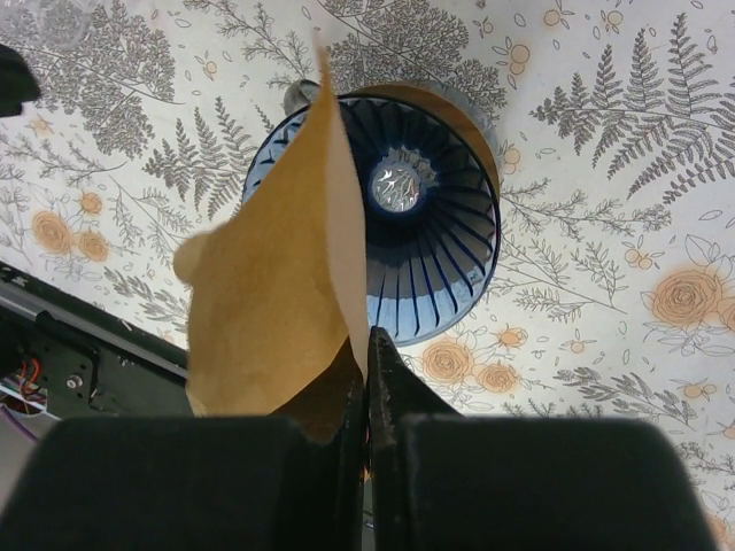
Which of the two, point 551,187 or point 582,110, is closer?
point 582,110

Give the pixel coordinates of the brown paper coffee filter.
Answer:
(277, 299)

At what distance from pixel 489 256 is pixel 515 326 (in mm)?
196

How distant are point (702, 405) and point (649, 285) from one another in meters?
0.110

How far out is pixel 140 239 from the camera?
0.375 metres

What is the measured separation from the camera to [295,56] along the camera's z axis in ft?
0.961

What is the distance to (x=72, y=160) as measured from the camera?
35.8cm

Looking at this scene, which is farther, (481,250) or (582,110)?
(582,110)

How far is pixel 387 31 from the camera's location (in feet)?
0.907

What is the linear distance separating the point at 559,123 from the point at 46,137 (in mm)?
385

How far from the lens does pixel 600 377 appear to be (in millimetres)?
339

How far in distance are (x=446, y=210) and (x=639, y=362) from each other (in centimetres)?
23.1

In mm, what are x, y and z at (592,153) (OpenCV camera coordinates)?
(138, -80, 280)

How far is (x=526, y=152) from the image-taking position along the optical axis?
0.943 ft

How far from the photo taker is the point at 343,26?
280 millimetres

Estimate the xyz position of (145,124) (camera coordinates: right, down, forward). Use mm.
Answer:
(-169, -116, 333)

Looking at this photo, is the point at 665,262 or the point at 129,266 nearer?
the point at 665,262

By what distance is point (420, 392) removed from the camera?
3.51 inches
